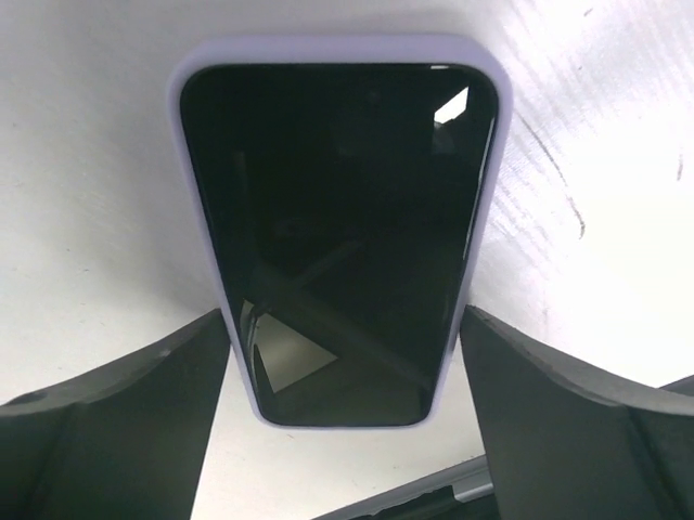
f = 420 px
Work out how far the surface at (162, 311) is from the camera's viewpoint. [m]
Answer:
0.143 m, roughly.
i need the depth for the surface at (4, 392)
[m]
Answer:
Roughly 0.175 m from the viewpoint.
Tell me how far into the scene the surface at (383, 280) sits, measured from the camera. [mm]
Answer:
I'd say 125 mm.
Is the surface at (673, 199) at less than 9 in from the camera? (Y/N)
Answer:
Y.
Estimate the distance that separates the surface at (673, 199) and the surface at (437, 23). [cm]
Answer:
roughly 8.5 cm
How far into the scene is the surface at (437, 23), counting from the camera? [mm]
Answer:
Depth: 86 mm.
